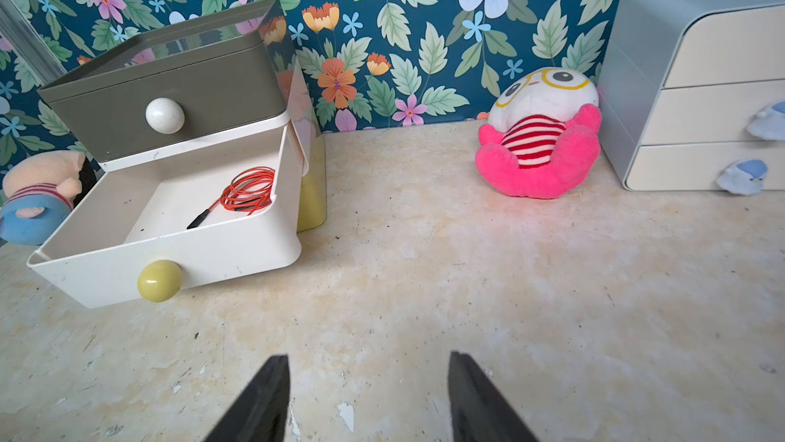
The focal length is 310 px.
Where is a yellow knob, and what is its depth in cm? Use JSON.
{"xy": [160, 276], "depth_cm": 22.4}
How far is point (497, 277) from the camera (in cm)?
29.1
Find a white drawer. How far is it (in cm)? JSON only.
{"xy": [124, 228], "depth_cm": 31.1}
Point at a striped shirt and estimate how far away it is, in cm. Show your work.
Position in the image: (530, 139)
Opposite edges: (518, 165), (542, 115)
Size in the image = √((542 − 518)² + (165 − 115)²) = 55 px
True size ≈ 6.2 cm
Depth = focal length × true size / size in the image = 310 × 6.2 / 55 = 34.9 cm
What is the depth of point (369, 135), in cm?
53.3
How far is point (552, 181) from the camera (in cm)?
31.9
